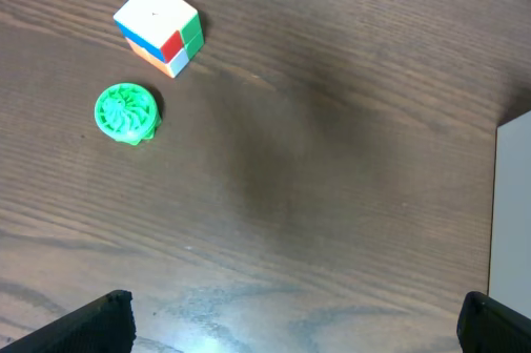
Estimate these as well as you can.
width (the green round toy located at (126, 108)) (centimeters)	6
